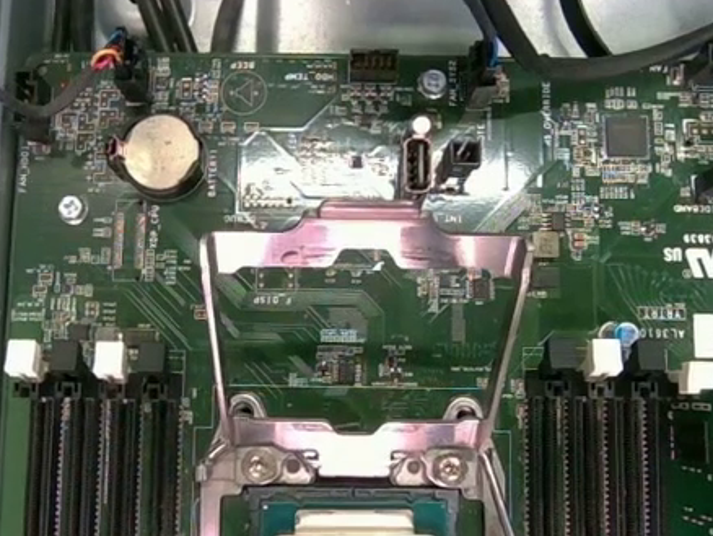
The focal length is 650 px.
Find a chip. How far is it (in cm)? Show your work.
Position in the image: (627, 139)
Endpoints: (604, 136), (648, 136)
Apparent size = 648 − 604 = 44 px
Real size ≈ 1.2 cm
Distance from the camera = focal length × real size ÷ apparent size = 650 × 1.2 ÷ 44 = 17.7 cm
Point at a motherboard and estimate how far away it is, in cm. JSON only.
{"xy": [269, 155], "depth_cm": 17.1}
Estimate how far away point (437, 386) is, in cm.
16.5
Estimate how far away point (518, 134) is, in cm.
17.2
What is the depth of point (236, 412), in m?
0.164
